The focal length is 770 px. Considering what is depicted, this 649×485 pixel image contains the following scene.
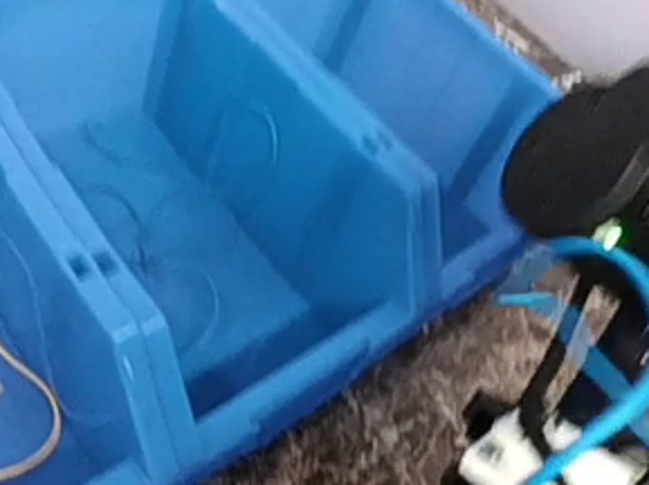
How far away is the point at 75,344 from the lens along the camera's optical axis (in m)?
0.277

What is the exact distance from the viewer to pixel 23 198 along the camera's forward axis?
0.269 m

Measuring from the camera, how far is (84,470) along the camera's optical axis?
32.1 centimetres

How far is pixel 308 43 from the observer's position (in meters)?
0.541

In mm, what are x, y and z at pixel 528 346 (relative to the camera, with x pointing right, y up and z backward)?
(123, -65, -456)

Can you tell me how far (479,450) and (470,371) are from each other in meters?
0.222

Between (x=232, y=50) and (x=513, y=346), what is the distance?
23.7 centimetres

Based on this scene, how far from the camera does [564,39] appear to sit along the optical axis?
2.583 feet

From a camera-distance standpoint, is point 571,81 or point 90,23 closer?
point 90,23

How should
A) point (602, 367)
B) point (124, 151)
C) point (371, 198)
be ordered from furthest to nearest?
point (124, 151) > point (371, 198) > point (602, 367)

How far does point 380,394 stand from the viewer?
0.405 meters

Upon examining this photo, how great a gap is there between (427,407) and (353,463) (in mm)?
58

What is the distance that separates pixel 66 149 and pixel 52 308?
18.2 cm

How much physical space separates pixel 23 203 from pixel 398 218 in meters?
0.166

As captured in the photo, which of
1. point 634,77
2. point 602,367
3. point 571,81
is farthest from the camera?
point 571,81

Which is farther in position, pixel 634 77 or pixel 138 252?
pixel 138 252

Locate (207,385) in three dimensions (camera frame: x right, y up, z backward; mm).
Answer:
(-58, -70, -375)

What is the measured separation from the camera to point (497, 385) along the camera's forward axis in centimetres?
43.1

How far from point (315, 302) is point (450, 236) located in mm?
120

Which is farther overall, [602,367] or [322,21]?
[322,21]

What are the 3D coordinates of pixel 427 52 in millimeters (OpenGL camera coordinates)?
(67, 124, -492)

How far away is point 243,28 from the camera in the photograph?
1.258 feet

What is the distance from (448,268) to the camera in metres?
0.399
